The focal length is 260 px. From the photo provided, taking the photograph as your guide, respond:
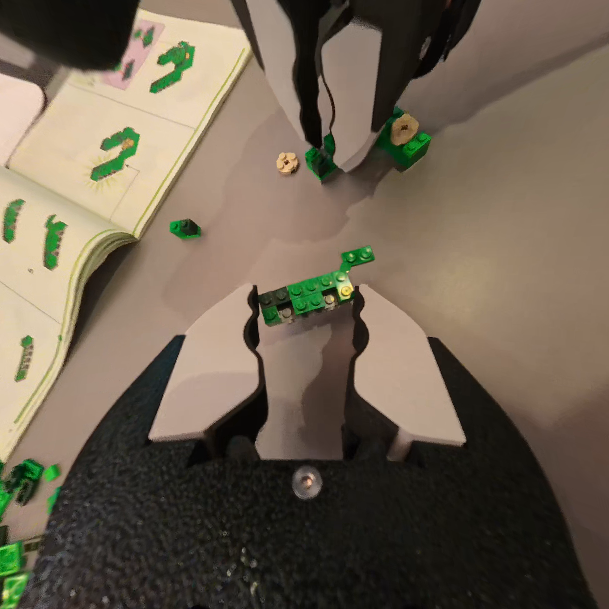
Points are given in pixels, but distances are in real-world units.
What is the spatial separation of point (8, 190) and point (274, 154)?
21.5 centimetres

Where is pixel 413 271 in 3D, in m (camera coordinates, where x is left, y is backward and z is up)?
(-0.068, -0.160, 0.021)

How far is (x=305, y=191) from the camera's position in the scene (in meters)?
0.184

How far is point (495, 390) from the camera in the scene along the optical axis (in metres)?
0.140

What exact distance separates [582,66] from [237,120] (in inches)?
9.30

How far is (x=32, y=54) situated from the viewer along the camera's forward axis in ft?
0.911

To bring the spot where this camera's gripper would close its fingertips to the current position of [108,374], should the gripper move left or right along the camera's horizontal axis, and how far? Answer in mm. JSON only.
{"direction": "left", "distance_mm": 142}

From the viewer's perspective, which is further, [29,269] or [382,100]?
[29,269]

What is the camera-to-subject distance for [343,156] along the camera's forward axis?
152mm

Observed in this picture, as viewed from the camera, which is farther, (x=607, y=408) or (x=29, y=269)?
(x=29, y=269)

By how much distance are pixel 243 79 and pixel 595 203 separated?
264mm

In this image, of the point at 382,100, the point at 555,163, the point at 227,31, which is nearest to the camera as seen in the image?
the point at 382,100

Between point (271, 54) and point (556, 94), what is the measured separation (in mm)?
181

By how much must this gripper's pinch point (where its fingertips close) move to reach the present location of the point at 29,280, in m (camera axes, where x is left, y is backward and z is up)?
(0.208, -0.049, 0.009)

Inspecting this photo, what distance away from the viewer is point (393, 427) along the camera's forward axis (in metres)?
0.064

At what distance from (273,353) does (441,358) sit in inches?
4.21

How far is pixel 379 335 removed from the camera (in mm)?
92

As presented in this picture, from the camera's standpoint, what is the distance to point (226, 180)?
199 mm

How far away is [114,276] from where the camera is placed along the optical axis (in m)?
0.201

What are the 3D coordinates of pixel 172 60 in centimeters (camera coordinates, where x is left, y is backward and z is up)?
(12.0, -23.1, 22.1)

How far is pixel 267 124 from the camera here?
20.1cm

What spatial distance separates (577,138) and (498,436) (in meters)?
0.202

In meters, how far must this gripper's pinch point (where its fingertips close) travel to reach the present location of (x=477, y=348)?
0.104

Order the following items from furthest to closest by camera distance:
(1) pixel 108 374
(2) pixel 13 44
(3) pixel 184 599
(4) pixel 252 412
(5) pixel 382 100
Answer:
(2) pixel 13 44 > (1) pixel 108 374 > (5) pixel 382 100 > (4) pixel 252 412 > (3) pixel 184 599

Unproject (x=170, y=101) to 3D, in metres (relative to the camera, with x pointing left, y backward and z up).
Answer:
(0.117, -0.222, 0.176)

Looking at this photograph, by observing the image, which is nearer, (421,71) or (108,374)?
(421,71)

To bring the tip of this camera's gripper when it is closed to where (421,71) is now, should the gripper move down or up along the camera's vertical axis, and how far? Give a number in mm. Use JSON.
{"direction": "up", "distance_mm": 99}
